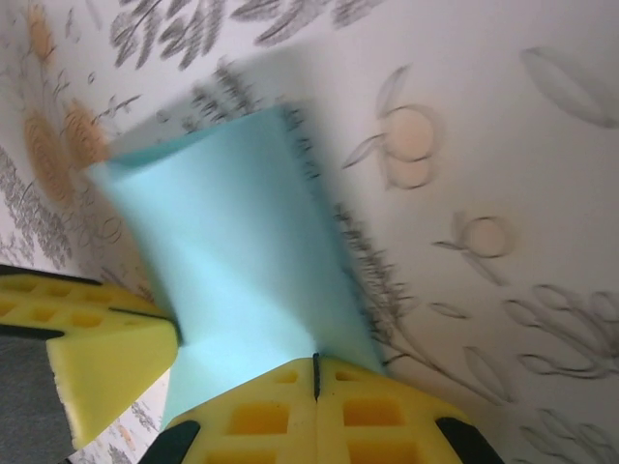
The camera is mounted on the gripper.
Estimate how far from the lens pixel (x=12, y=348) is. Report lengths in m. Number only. 0.098
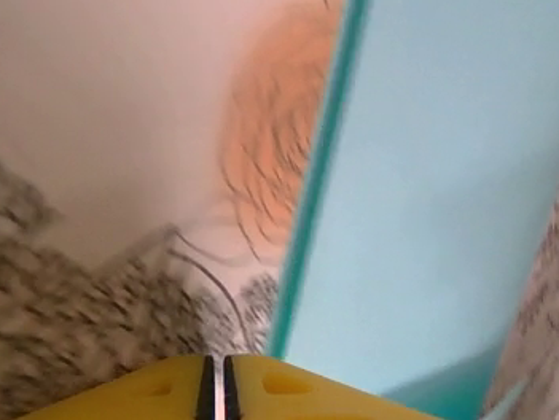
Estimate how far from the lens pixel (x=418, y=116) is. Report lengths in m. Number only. 0.116
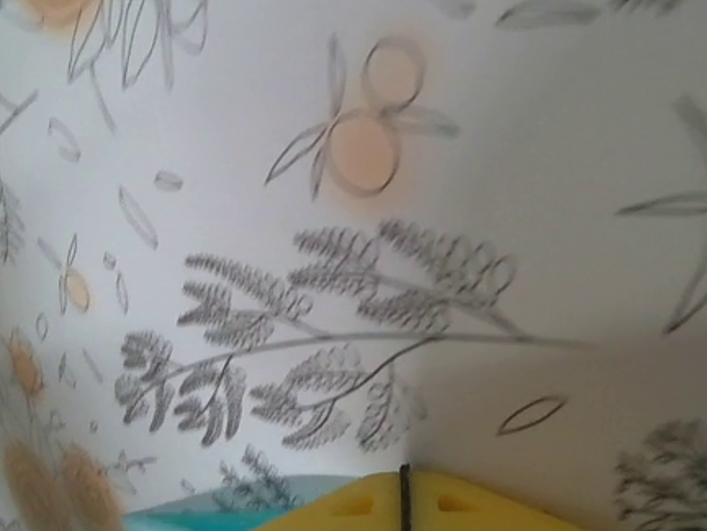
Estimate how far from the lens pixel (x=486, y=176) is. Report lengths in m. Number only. 0.071
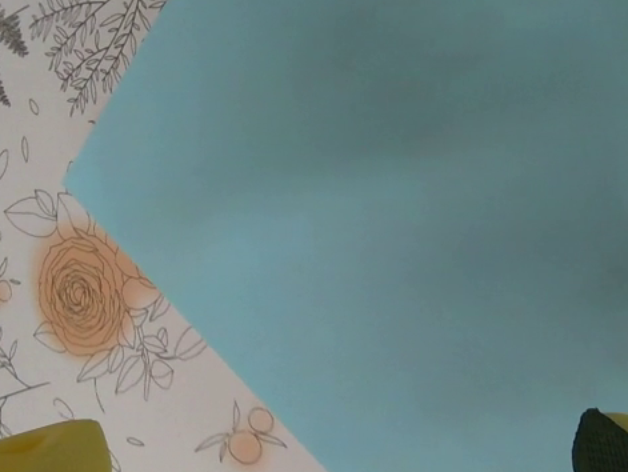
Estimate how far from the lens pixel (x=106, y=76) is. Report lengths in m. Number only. 0.172
